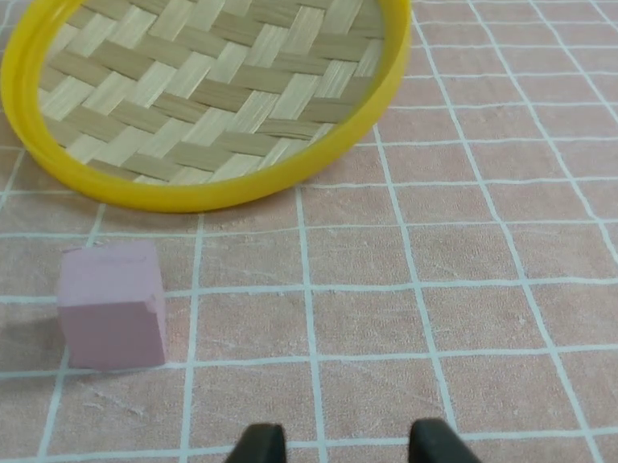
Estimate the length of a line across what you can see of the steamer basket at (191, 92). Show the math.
True size: about 21.0 cm
Edges: (2, 98), (391, 98)
Size in pixels = 391 - 2 = 389 px
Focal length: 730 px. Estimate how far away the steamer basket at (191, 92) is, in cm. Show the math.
Depth = focal length * true size / size in pixels = 730 * 21.0 / 389 = 39.4 cm
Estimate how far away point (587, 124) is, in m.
0.42
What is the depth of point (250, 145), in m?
0.36
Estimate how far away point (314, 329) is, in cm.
29.6
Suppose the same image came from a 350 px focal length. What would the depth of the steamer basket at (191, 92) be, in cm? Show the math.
Depth = focal length * true size / size in pixels = 350 * 21.0 / 389 = 18.9 cm
